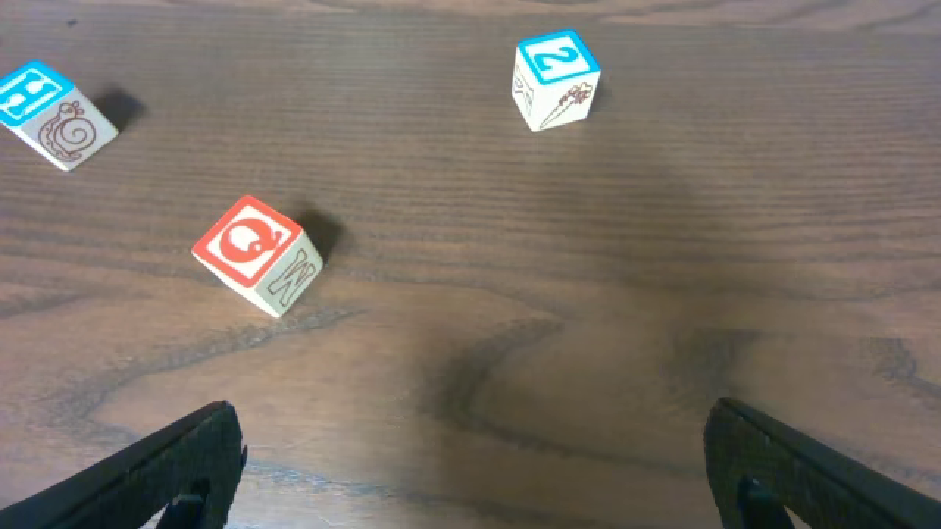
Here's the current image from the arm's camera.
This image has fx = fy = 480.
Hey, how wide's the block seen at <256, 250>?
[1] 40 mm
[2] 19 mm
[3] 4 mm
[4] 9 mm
1
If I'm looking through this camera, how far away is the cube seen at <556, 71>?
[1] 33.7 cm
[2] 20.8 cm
2
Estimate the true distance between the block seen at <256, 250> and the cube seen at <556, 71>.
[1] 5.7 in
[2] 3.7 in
1
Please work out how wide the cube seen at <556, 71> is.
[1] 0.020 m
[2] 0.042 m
2
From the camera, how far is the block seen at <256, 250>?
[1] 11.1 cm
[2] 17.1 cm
2
